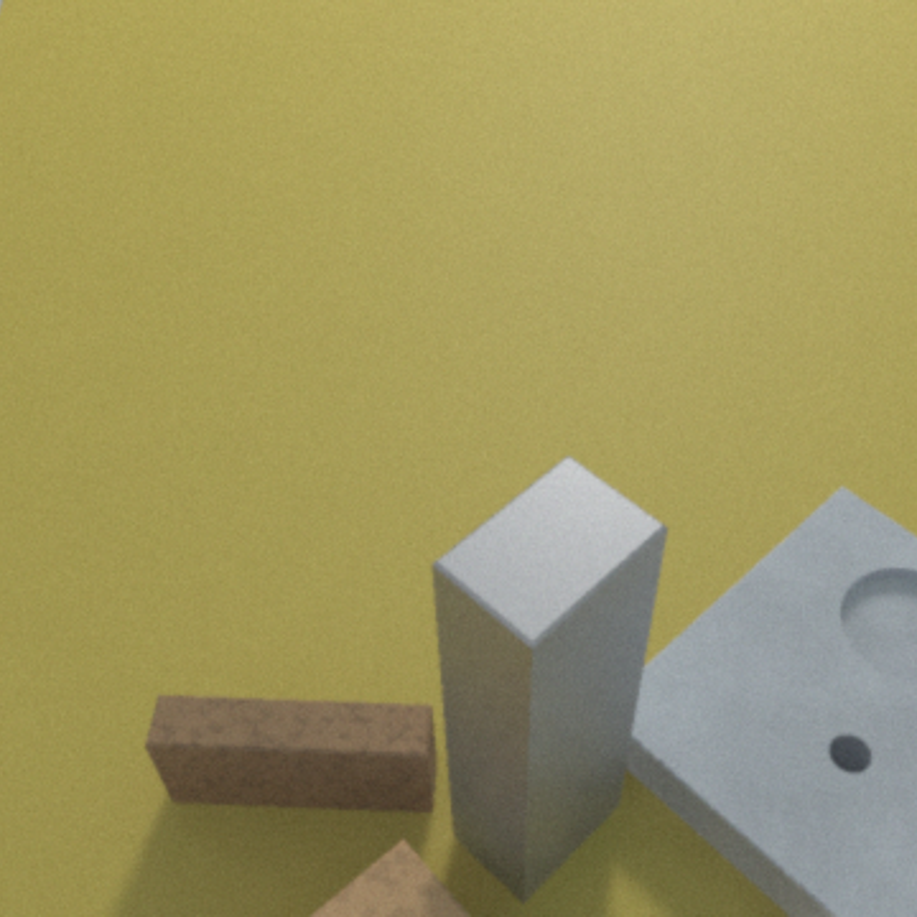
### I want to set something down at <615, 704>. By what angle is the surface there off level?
90 deg

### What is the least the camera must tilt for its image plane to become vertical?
50 deg

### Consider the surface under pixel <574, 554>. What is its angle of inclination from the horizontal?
0 deg

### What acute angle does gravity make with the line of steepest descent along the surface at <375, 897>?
90 deg

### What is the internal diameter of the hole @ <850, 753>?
1.1 cm

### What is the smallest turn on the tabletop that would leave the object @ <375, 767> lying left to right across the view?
4 deg

